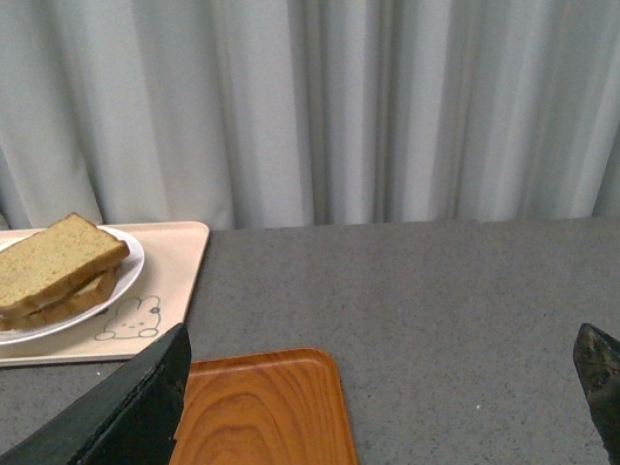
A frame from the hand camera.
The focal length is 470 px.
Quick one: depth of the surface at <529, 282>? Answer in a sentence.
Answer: The depth at the surface at <529, 282> is 57.1 centimeters.
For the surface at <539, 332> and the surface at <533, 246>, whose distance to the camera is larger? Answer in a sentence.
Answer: Of the two, the surface at <539, 332> and the surface at <533, 246>, the farther is the surface at <533, 246>.
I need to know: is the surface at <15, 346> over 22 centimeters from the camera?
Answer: yes
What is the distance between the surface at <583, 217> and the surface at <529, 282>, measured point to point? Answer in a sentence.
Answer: In the real scene, the surface at <583, 217> and the surface at <529, 282> are separated by 22.9 centimeters, point to point.
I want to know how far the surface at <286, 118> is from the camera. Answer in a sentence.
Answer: Looking through the camera, the surface at <286, 118> is about 64.0 centimeters away.
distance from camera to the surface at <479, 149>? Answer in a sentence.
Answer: The estimated depth of the surface at <479, 149> from the camera is 69.2 centimeters.
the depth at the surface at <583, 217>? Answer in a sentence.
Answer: The camera sees the surface at <583, 217> at a depth of 71.3 centimeters.
